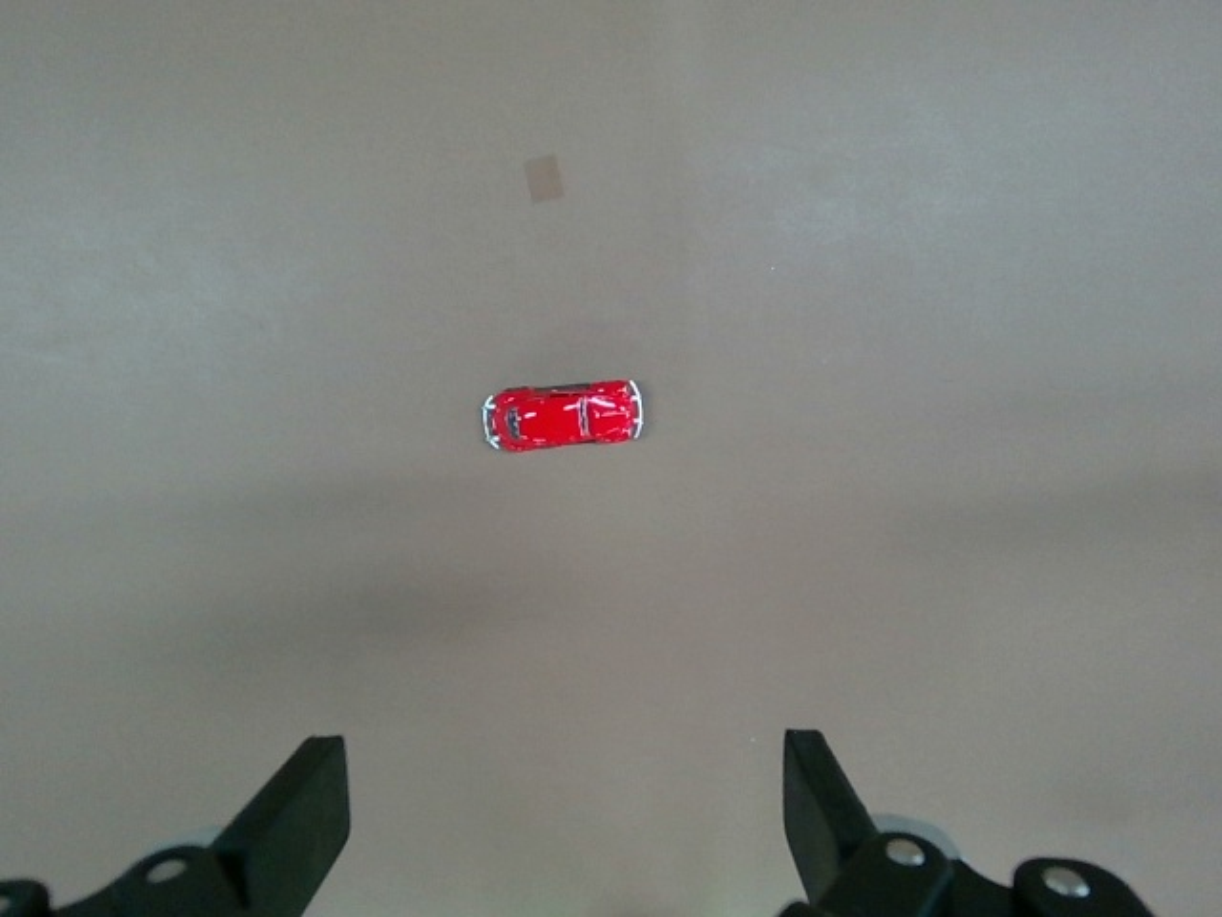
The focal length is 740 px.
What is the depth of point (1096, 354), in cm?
55.6
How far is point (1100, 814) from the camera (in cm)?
63.6
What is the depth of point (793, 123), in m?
0.521
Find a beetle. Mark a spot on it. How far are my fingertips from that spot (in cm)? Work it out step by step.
Where the fingertips would meet: at (570, 746), depth ≈ 16.4 cm
Beetle: at (560, 413), depth ≈ 52.7 cm
Forward = object depth - fingertip depth = 52.7 - 16.4 = 36.3 cm
Right of the fingertips ≈ -3.0 cm
Down from the fingertips ≈ -10.0 cm
Total distance = √(forward² + right² + down²) = √(36.3² + (-3.0)² + (-10.0)²) = 37.8 cm
